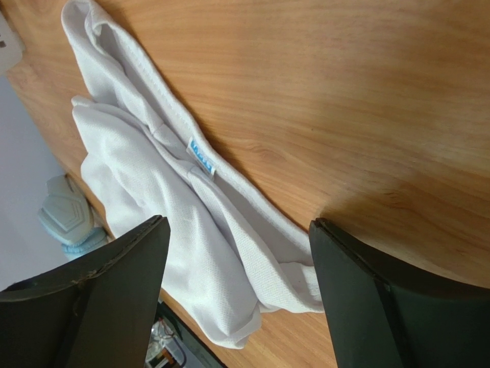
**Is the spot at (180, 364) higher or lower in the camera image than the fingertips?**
Lower.

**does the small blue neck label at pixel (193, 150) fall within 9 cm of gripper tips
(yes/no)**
Yes.

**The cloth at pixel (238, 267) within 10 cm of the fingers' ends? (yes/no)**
Yes.

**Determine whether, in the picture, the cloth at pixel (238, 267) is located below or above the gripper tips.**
Below.

